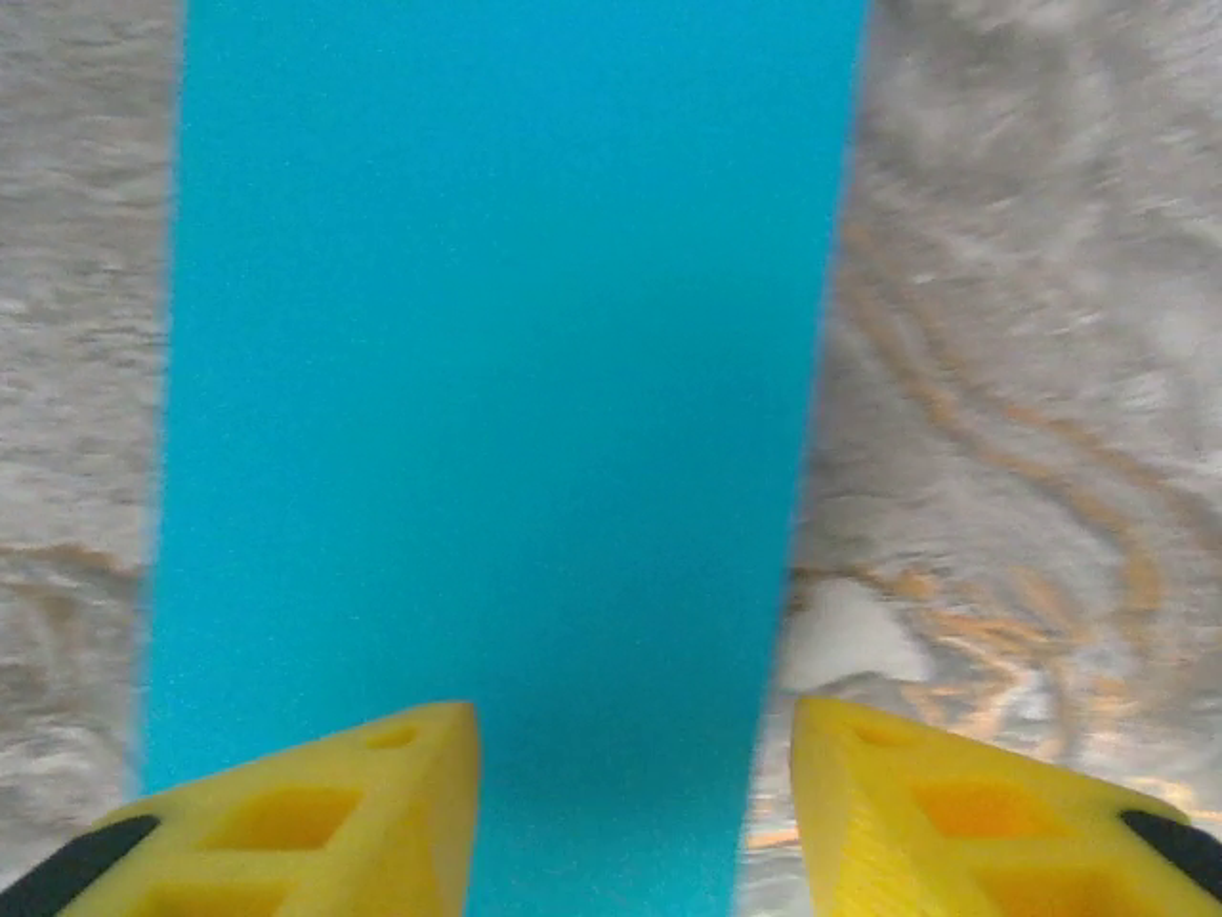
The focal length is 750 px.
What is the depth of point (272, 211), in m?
0.11
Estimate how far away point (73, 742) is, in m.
0.13
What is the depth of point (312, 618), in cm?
12.0
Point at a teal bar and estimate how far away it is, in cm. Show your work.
Position in the image: (503, 247)
Opposite edges: (167, 427), (797, 466)
Size in the image = √((797 − 167)² + (466 − 427)²) = 631 px
True size ≈ 9.9 cm
Depth = focal length × true size / size in the image = 750 × 9.9 / 631 = 11.8 cm
